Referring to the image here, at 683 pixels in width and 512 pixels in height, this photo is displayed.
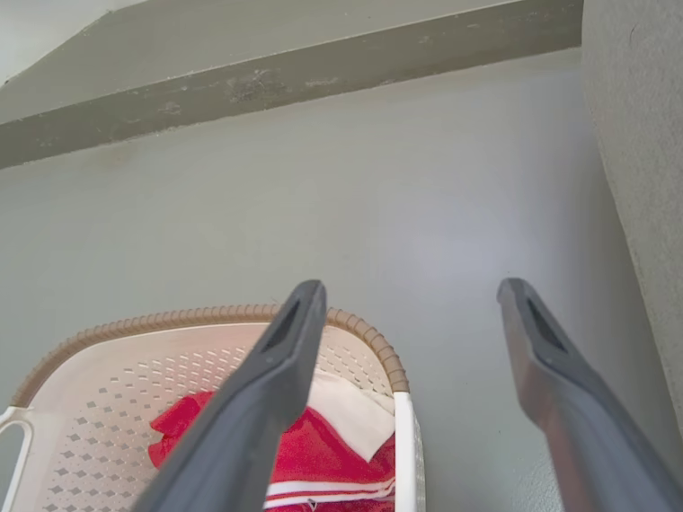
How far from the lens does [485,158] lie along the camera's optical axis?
1.541ft

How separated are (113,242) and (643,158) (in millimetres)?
634

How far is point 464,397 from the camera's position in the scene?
35.0cm

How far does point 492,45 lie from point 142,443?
1.799 feet

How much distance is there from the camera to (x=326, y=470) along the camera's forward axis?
0.289 meters

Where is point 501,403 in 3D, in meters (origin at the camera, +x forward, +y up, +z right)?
(0.336, -0.119, 0.128)

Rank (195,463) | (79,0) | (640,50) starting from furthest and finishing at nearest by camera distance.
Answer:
(79,0)
(640,50)
(195,463)

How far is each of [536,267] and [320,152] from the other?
314mm

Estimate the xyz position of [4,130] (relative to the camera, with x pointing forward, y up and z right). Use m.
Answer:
(0.730, 0.196, -0.523)

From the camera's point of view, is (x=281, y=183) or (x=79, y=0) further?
(x=79, y=0)

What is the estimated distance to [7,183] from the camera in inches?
31.33

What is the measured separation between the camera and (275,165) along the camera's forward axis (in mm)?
593

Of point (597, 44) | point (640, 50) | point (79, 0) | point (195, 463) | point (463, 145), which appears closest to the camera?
point (195, 463)

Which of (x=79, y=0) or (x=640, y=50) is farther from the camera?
(x=79, y=0)

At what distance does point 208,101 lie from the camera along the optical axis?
635 mm

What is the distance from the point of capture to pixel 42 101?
0.705 metres

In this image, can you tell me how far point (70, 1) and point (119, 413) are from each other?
0.718 meters

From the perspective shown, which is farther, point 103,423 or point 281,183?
point 281,183

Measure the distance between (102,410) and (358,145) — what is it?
0.385 meters

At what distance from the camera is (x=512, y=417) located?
328mm

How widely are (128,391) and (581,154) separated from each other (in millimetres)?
470

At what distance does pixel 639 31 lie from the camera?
0.226 m

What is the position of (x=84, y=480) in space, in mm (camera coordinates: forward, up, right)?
(331, -162, -185)
